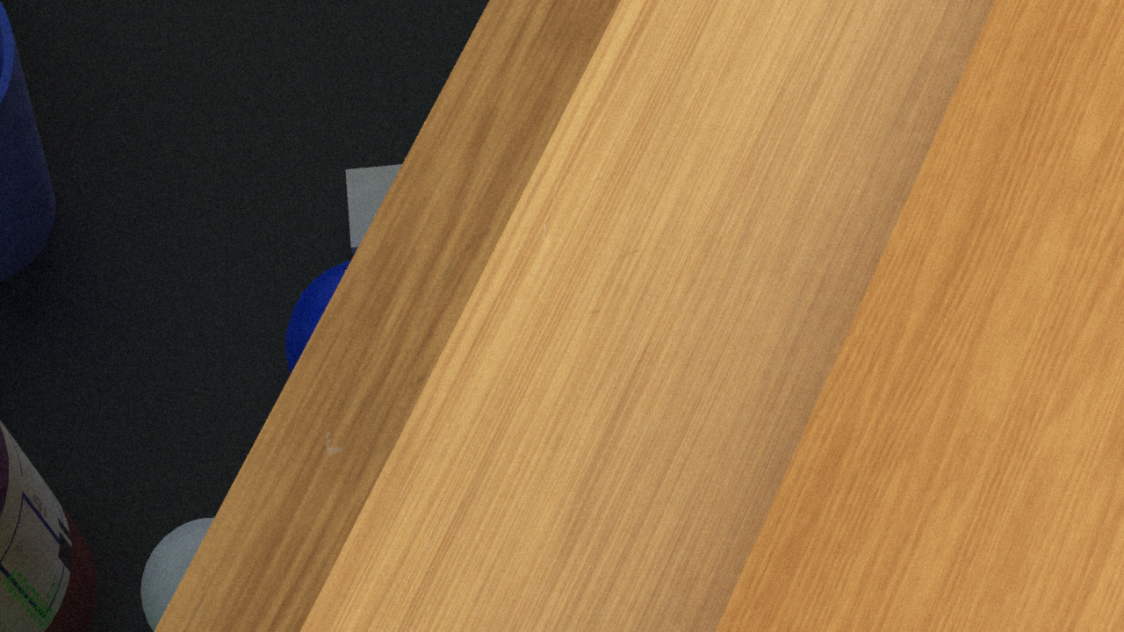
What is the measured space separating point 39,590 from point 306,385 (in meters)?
0.35

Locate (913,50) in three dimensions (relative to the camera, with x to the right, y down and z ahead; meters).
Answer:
(0.156, -0.118, 1.046)

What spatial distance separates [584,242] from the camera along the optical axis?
45.2 cm

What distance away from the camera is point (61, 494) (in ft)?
2.54

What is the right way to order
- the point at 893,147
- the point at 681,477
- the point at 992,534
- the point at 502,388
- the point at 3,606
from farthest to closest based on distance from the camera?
1. the point at 992,534
2. the point at 893,147
3. the point at 681,477
4. the point at 3,606
5. the point at 502,388

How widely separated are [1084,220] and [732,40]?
998 millimetres

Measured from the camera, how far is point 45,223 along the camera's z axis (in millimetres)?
798

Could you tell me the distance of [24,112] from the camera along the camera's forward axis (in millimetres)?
733

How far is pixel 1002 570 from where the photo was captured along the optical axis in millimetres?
1401

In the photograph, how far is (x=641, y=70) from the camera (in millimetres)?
436

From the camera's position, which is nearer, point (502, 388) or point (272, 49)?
point (502, 388)

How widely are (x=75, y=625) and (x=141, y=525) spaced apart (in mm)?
44

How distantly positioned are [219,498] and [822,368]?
0.63 metres

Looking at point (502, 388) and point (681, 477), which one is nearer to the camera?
point (502, 388)

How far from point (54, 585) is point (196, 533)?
46 millimetres

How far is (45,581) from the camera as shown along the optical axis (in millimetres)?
698

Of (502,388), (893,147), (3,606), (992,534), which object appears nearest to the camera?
(502,388)

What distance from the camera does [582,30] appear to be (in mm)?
391

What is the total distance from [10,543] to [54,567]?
1.88 inches

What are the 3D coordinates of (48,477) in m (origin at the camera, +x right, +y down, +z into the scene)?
(-0.169, 0.053, 0.777)

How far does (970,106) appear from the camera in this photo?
1.51m

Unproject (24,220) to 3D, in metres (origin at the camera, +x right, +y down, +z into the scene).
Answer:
(-0.177, -0.031, 0.775)

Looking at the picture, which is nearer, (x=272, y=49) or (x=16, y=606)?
(x=16, y=606)
